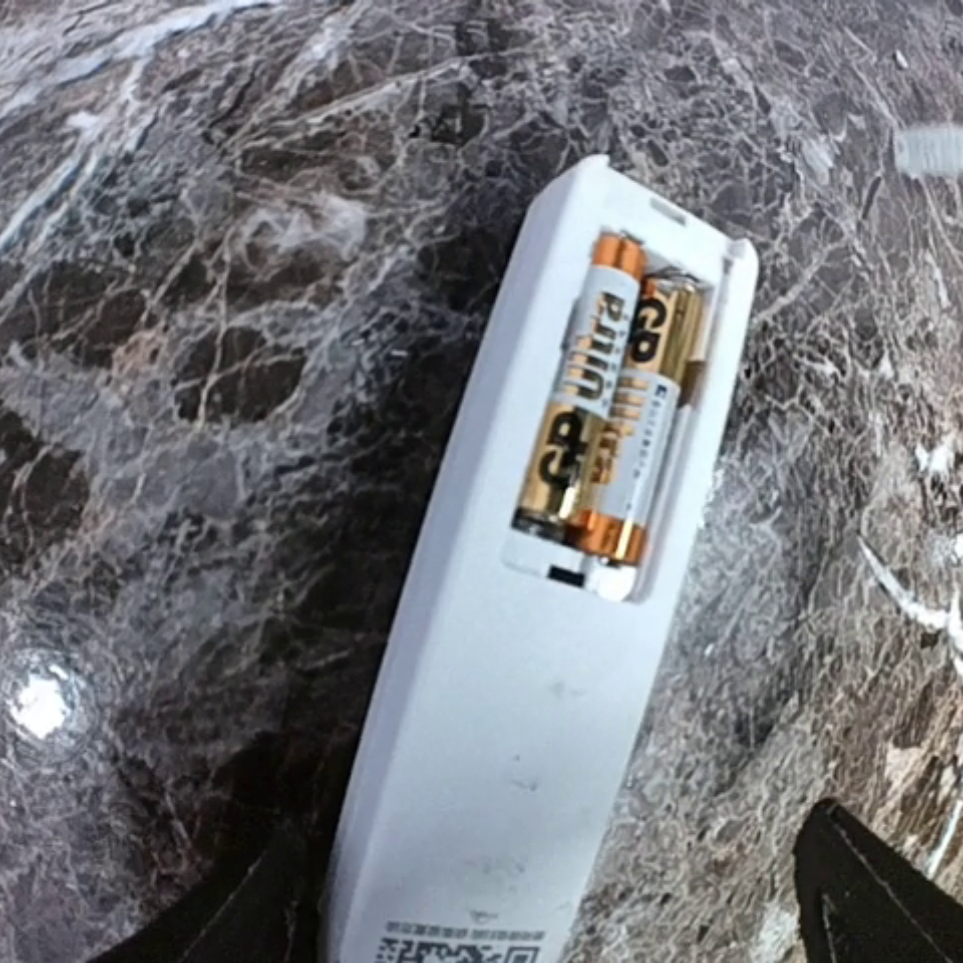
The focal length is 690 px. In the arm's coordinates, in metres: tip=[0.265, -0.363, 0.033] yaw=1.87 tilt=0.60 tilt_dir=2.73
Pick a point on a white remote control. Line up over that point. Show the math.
White remote control: pixel (520, 763)
Going straight down, the gripper lands at: (559, 848)
Gap right in the image ~ -0.007 m
Gap up in the image ~ 0.016 m
Image right, in the arm's axes = (cos(yaw), sin(yaw)) = (cos(1.87), sin(1.87)) = (-0.295, 0.956)
Image up, in the arm's axes = (-sin(yaw), cos(yaw)) = (-0.956, -0.295)
Move = gap right * image right + gap up * image up = -0.007 * (-0.295, 0.956) + 0.016 * (-0.956, -0.295) = (-0.013, -0.011) m
Target = tip + move = (0.265, -0.363) + (-0.013, -0.011) = (0.252, -0.374) m
Distance to move = sqrt((-0.013)**2 + (-0.011)**2) = 0.017 m
Lined up before moving (within 0.02 m)? 0.017 < 0.02, so yes
